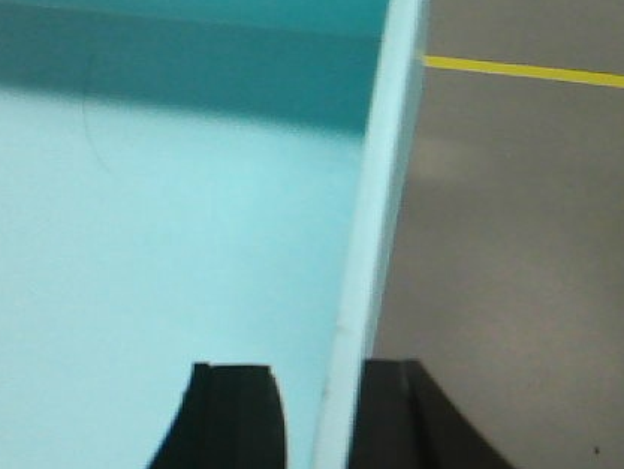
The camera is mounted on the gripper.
Prompt: Between the spot at (566, 433) and the spot at (291, 244), which is nearer the lens?
Response: The spot at (291, 244).

Prompt: Tell me the distance from the viewpoint to the spot at (148, 238).
Response: 0.221 m.

Prompt: How far from the camera would you say the spot at (391, 212) is?
Response: 0.137 m.

Prompt: What is the depth value of the spot at (95, 397)?
Response: 0.219 m.

Prompt: Depth of the spot at (590, 312) from the viewer?
Response: 1.465 m.

Prompt: Is the spot at (98, 468) more than 0.09 m from where the picture was taken? Yes or no?
Response: Yes.

